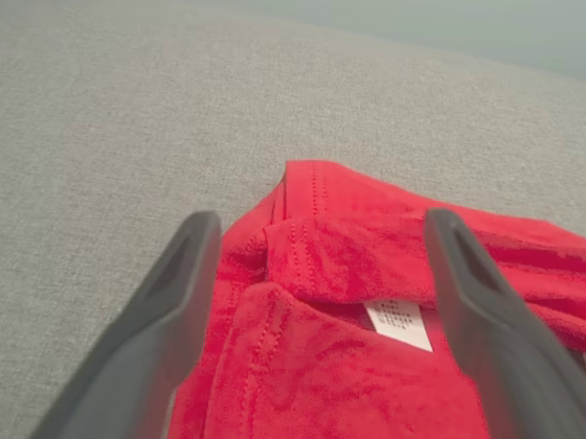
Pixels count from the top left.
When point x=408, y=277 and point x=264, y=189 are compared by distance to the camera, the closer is point x=408, y=277.
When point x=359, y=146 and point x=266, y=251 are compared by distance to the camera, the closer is point x=266, y=251.
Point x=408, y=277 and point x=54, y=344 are 131 millimetres apart.
